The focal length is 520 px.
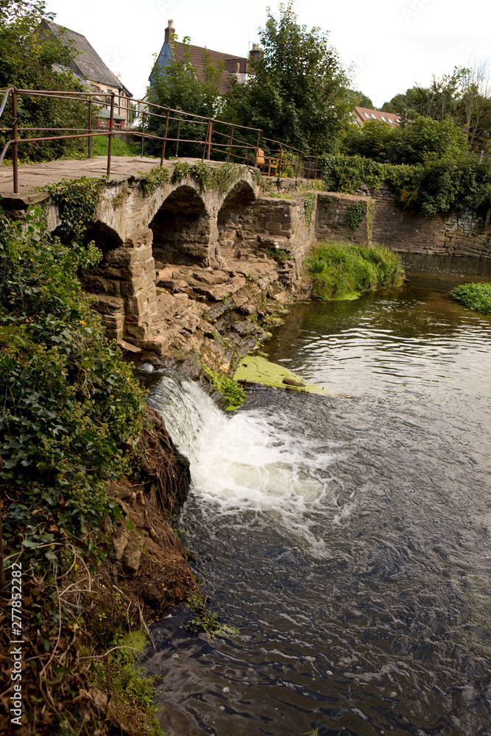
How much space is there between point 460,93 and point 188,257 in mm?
30582

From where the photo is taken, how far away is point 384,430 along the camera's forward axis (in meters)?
7.90

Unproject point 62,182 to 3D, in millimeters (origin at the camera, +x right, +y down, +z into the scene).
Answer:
(-2009, -2046, 5715)

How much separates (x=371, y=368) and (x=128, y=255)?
5.45 m

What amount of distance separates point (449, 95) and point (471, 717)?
38084 millimetres

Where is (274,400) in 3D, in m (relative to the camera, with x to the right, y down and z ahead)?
(0.48, 0.54, 8.73)

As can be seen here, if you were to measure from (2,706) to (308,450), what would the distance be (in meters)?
5.23

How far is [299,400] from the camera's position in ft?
28.7

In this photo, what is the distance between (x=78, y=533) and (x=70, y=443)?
25.7 inches

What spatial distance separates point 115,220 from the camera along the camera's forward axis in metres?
7.07

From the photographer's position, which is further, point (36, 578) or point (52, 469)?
point (52, 469)

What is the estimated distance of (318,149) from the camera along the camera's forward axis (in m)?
22.3

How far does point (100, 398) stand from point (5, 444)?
1229 mm

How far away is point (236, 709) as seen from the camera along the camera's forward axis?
11.7 feet

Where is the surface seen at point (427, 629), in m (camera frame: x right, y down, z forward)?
(1.56, 2.25, 4.46)

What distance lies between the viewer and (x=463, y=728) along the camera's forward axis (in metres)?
3.68

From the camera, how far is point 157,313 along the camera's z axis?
8.88 meters

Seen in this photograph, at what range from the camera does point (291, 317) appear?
1375 cm

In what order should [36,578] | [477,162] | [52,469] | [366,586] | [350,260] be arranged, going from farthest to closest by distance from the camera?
[477,162], [350,260], [366,586], [52,469], [36,578]

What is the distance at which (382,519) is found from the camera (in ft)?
19.2

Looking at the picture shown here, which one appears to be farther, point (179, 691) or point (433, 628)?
point (433, 628)

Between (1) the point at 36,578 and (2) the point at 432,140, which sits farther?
(2) the point at 432,140

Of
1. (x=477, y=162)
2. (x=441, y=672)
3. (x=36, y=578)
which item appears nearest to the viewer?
(x=36, y=578)
